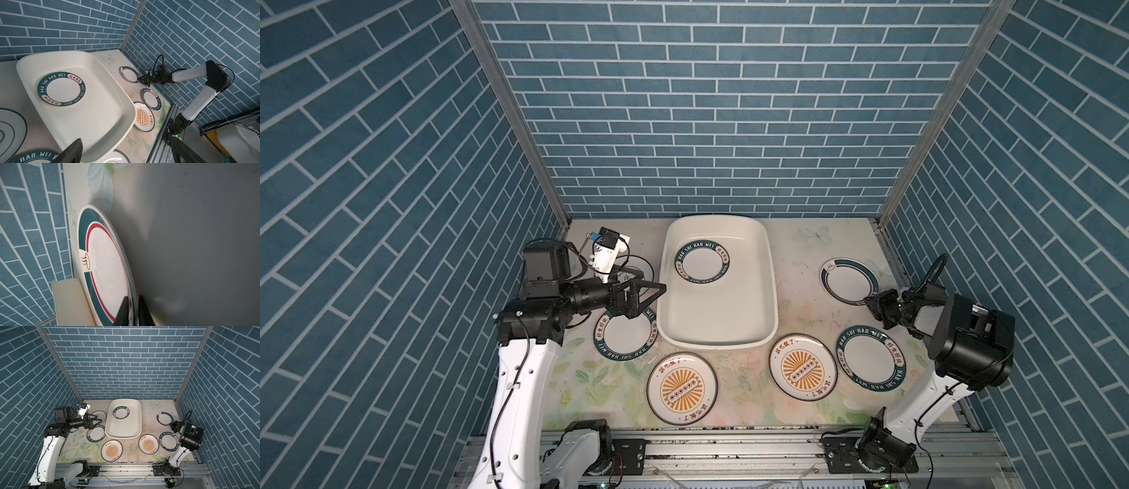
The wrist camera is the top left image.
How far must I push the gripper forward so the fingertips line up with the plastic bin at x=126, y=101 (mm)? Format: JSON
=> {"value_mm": 343}
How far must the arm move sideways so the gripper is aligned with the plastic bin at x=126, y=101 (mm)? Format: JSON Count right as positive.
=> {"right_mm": 5}
